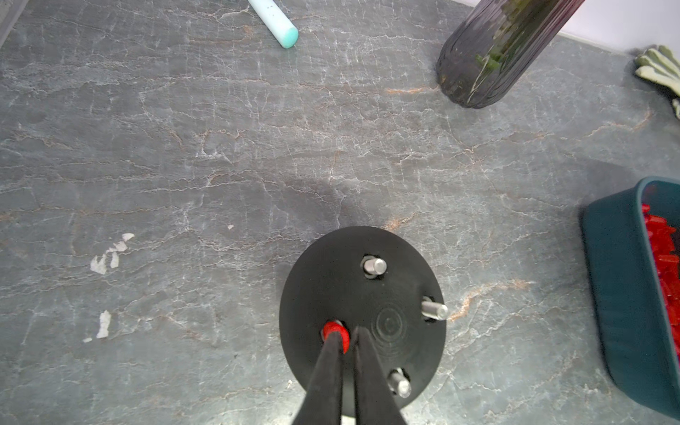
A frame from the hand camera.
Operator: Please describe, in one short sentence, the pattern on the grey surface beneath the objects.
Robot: The grey surface has a marble-like pattern of thin, irregular pale and rust-coloured veins.
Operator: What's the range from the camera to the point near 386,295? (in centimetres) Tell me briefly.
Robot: About 13.1 cm from the camera.
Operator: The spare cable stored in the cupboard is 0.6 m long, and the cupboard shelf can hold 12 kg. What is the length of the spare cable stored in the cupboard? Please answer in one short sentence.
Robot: The spare cable is 0.6 m long.
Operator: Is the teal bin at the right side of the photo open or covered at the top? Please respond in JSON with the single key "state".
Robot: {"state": "open"}
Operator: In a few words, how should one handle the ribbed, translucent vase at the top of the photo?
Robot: Gently, keeping it upright.
